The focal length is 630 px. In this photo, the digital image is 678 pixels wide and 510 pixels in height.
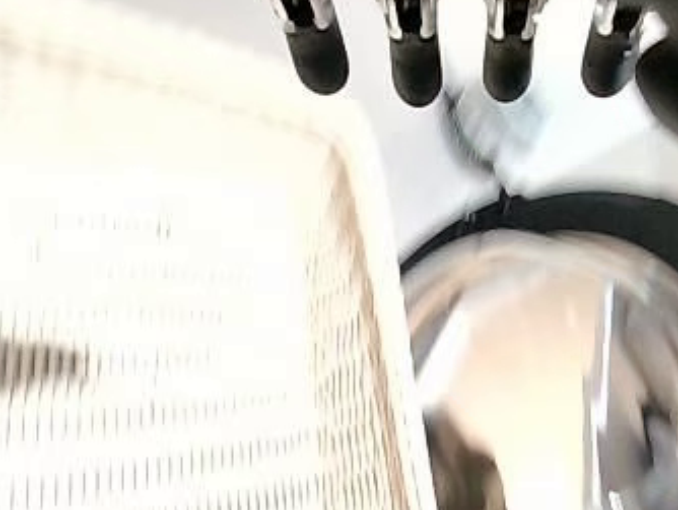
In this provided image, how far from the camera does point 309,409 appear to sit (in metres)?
0.355

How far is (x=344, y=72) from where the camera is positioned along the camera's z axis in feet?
0.575

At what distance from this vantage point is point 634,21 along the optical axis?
0.451 feet

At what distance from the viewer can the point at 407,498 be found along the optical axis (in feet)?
1.059

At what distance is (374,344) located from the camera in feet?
1.126

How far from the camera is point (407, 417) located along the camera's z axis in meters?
0.332

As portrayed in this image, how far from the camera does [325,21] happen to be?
15.5 centimetres

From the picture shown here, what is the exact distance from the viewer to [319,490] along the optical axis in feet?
1.127

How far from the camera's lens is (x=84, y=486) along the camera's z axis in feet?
0.930
